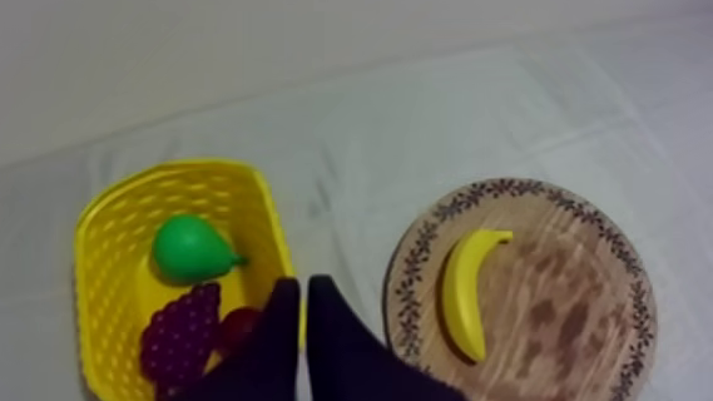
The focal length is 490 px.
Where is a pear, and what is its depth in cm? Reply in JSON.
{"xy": [191, 248], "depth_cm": 48.2}
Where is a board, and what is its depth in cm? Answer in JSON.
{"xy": [579, 320], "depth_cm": 43.4}
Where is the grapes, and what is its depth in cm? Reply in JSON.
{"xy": [178, 338], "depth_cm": 43.6}
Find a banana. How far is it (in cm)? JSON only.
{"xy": [465, 295], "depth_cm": 44.2}
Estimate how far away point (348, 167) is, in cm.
60.1
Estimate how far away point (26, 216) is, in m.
0.611
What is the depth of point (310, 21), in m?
0.617
